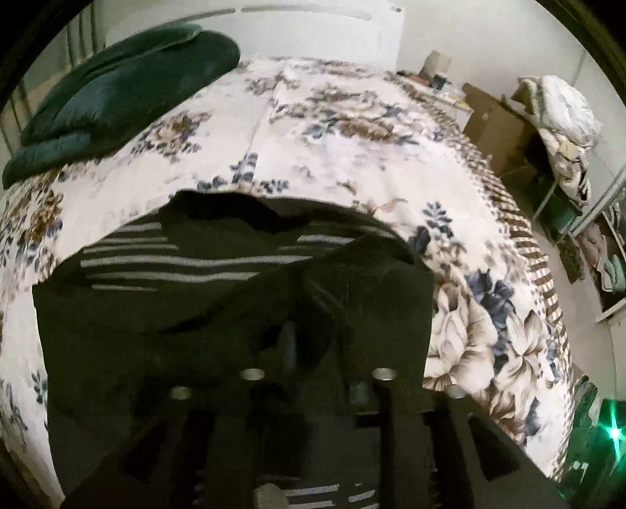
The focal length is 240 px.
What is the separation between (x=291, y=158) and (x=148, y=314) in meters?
0.309

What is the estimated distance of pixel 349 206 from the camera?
318 mm

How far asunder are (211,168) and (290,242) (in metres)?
0.208

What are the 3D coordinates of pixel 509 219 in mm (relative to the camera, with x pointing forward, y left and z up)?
(377, -414, 100)

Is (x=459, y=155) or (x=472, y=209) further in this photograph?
(x=459, y=155)

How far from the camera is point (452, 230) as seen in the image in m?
0.322

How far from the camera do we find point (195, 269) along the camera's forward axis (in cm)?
23.1

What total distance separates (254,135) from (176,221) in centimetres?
24.7

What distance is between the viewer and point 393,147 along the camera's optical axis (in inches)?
16.70

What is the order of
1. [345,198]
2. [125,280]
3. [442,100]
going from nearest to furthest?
[125,280], [345,198], [442,100]

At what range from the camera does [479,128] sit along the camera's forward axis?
1.098 metres

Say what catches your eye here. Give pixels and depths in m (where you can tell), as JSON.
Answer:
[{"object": "bed", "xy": [352, 129], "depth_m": 0.443}, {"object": "green blanket", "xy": [117, 98]}, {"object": "dark garment", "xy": [219, 313]}]

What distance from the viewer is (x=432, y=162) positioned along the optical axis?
416mm

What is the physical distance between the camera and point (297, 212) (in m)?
0.260

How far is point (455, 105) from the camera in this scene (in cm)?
96.6

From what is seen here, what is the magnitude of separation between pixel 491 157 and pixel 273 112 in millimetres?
1584

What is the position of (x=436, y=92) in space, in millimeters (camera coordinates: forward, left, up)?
(980, -699, 998)

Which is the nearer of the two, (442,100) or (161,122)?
(161,122)
